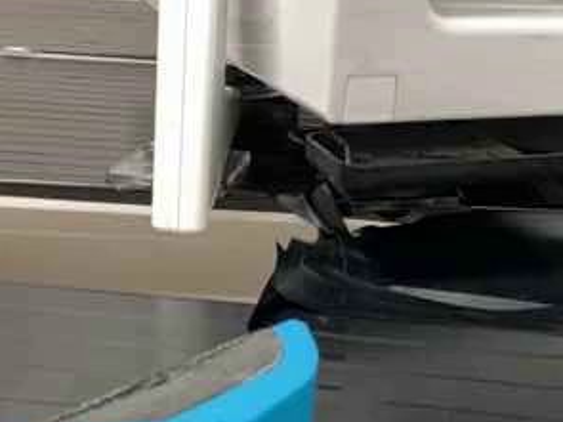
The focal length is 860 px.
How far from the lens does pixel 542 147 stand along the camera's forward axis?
0.334m

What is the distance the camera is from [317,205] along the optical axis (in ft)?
1.126

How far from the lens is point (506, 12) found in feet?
1.010

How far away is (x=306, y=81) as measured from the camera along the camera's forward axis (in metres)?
0.294
